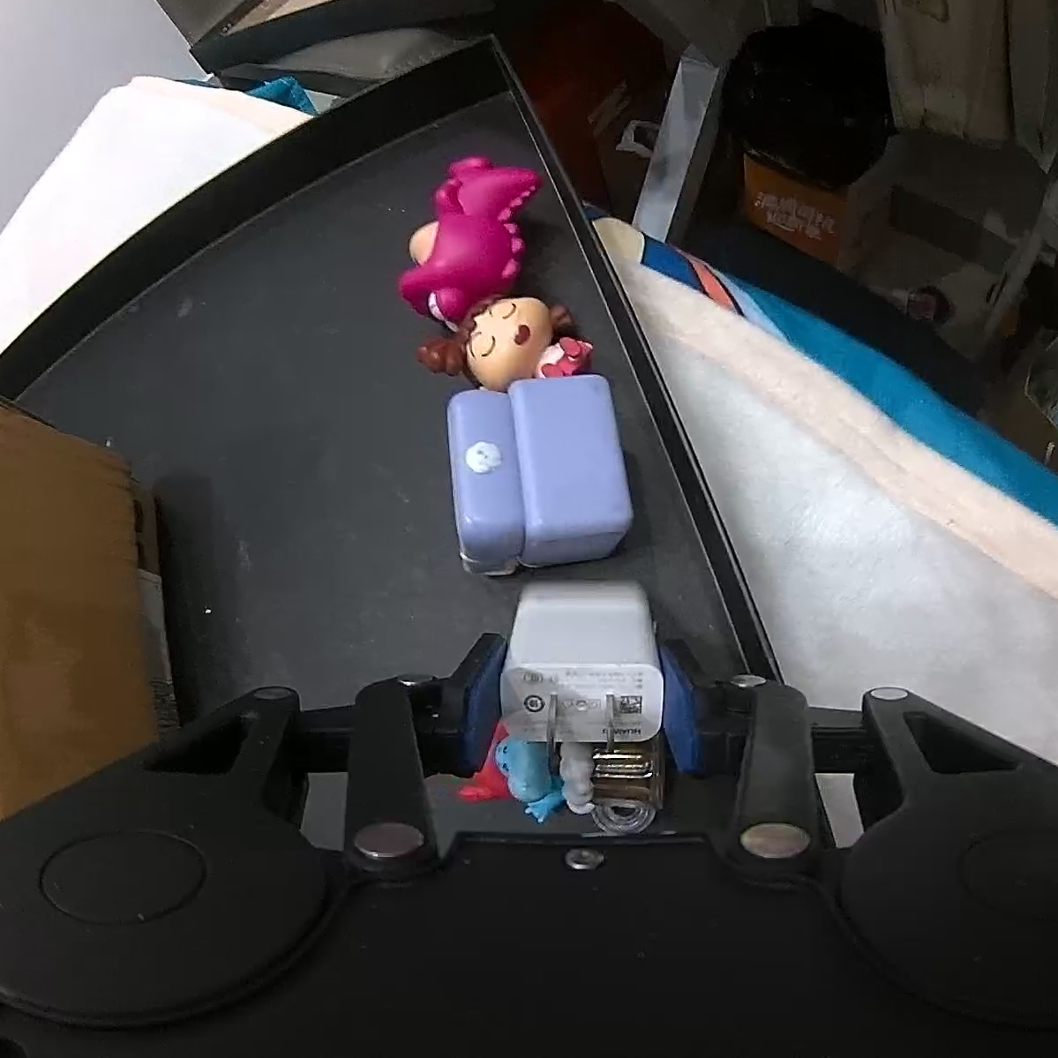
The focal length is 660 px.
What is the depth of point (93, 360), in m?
0.274
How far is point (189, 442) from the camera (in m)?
0.238
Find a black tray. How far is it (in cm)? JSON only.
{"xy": [243, 342], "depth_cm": 24.6}
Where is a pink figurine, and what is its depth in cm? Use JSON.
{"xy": [468, 251], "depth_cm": 19.6}
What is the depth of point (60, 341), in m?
0.274
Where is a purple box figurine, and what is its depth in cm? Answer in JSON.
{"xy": [537, 458], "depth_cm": 15.9}
